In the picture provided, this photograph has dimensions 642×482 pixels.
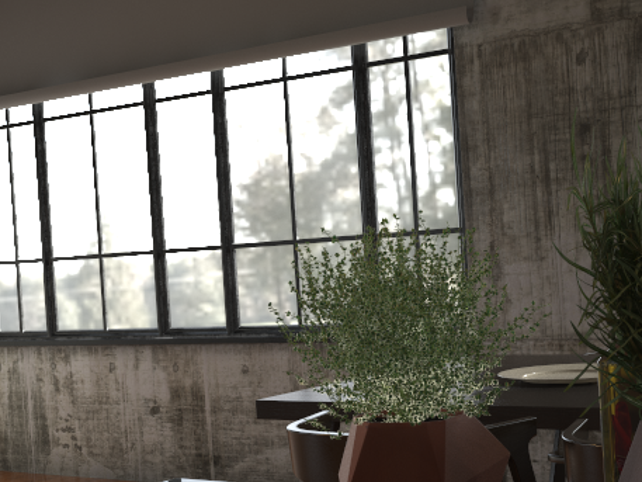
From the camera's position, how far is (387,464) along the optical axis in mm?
970

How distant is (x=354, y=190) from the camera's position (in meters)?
7.68

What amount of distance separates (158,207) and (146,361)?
3.52ft

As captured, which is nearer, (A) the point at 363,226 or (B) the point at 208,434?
(A) the point at 363,226

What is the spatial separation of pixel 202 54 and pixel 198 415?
2393 mm

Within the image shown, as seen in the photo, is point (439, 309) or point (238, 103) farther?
point (238, 103)

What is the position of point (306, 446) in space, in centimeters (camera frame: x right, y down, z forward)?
(-4, 61, 368)

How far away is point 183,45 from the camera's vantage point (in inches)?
324

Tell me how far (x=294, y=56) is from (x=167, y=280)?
181cm

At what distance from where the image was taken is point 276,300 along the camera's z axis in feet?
26.4

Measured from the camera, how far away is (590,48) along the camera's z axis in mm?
6702

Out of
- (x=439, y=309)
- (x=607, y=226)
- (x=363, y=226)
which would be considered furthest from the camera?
(x=363, y=226)

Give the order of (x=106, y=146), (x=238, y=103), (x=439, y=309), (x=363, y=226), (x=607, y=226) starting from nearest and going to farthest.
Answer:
1. (x=607, y=226)
2. (x=439, y=309)
3. (x=363, y=226)
4. (x=238, y=103)
5. (x=106, y=146)

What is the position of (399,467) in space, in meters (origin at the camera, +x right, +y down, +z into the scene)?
(0.06, 0.18, 0.97)

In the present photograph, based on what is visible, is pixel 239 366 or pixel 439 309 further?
pixel 239 366

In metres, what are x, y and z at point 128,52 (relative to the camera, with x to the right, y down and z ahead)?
(-1.32, -1.29, 8.51)

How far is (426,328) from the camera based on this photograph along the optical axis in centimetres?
100

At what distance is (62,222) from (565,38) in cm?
409

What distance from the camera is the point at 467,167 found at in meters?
7.13

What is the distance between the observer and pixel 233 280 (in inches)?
324

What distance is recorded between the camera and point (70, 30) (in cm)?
882

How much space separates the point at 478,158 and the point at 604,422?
19.6ft

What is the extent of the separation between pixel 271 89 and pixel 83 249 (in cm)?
201
